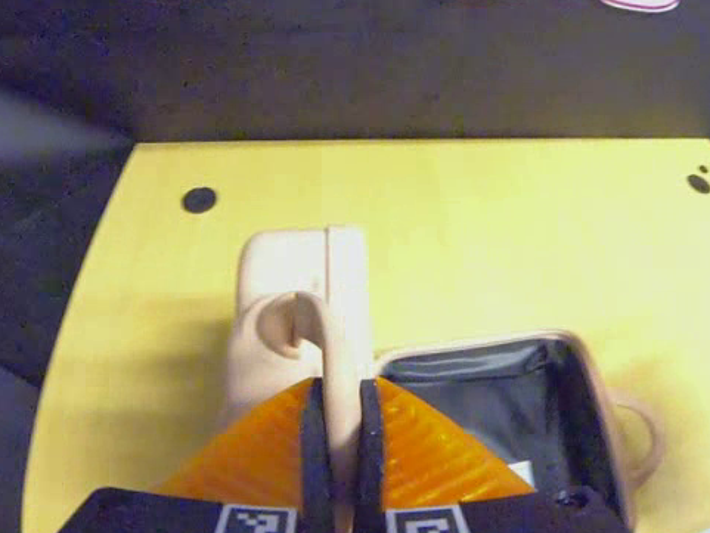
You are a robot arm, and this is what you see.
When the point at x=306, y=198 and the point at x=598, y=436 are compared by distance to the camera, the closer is the point at x=598, y=436.
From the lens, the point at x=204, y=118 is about 63 cm away.
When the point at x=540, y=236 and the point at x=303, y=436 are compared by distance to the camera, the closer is the point at x=303, y=436.
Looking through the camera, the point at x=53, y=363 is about 48 cm away.
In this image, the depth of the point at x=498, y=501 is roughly 8 cm.
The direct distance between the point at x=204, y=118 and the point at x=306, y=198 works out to 20 cm.
